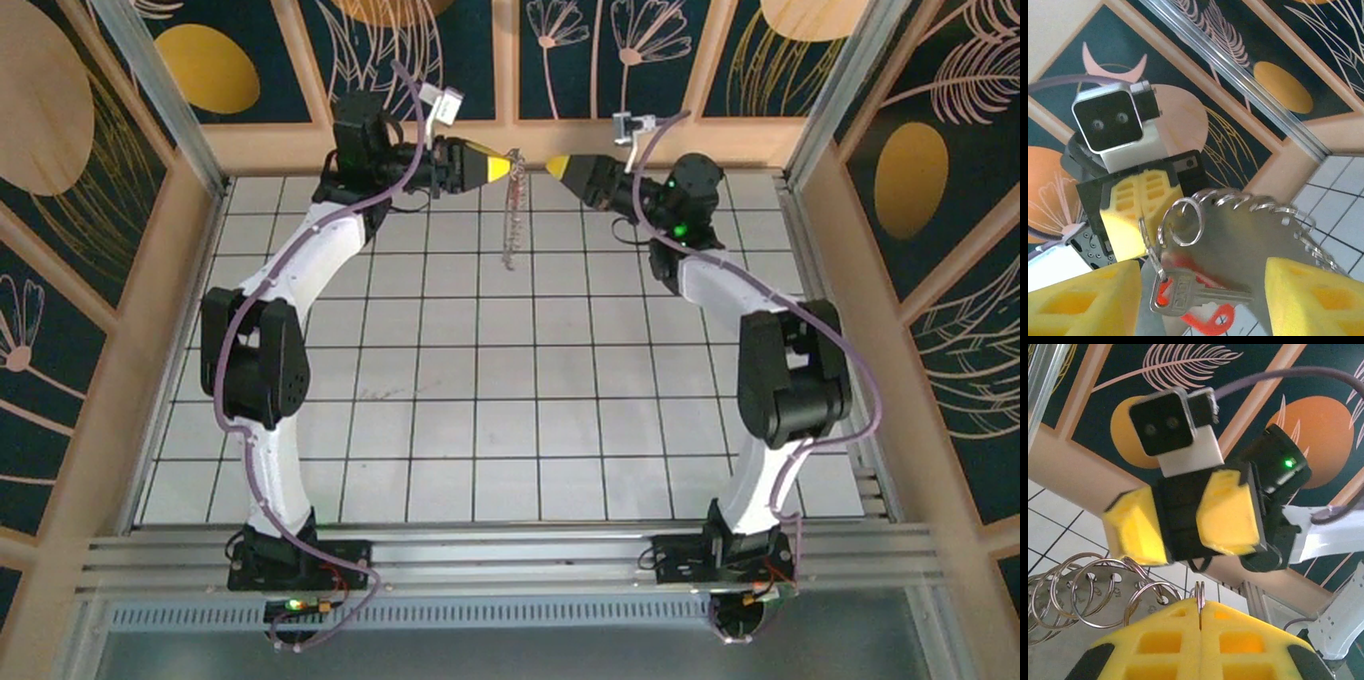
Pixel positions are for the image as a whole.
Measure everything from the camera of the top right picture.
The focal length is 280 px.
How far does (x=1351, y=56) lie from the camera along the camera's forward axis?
0.442m

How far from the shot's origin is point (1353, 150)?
0.693m

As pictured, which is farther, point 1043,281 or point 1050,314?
point 1043,281

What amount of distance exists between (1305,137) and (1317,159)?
0.262ft

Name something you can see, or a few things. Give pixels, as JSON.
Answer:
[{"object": "keyring", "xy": [1180, 292]}, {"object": "small split ring", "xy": [1183, 220]}]

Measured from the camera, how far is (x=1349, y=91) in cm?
51.6

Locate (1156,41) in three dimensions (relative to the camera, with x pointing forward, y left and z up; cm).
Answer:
(74.2, 10.6, 34.1)

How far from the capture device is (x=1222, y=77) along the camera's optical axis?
771mm

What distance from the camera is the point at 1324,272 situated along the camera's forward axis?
0.076m

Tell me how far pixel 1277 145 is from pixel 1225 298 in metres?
0.724

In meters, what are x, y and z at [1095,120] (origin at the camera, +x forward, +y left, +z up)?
(0.195, 0.071, 0.034)

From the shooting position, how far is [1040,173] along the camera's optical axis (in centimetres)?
72.5

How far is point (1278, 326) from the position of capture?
3.10 inches

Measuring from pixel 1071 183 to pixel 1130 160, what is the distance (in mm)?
593

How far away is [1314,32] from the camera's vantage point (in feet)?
1.490

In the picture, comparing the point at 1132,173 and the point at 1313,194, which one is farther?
the point at 1313,194

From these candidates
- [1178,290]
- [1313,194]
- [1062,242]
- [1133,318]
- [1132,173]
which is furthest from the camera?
[1313,194]

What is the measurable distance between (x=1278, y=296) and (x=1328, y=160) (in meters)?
0.745
